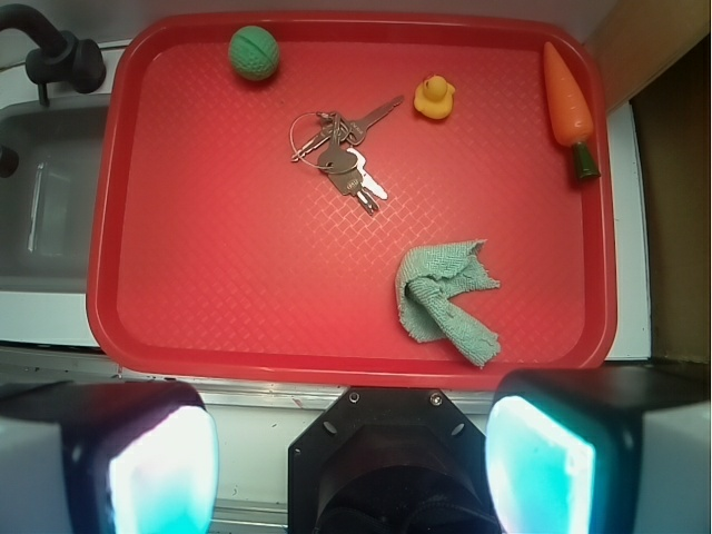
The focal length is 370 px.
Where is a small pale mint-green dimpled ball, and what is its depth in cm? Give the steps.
Location: (254, 53)
Opposite edges: (228, 53), (279, 53)
Size in the image = 279 − 228 = 51 px
True size ≈ 4.3 cm
Distance = focal length × true size ÷ size in the image = 370 × 4.3 ÷ 51 = 31.2 cm
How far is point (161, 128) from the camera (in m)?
0.317
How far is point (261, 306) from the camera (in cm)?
30.1
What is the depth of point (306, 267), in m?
0.303
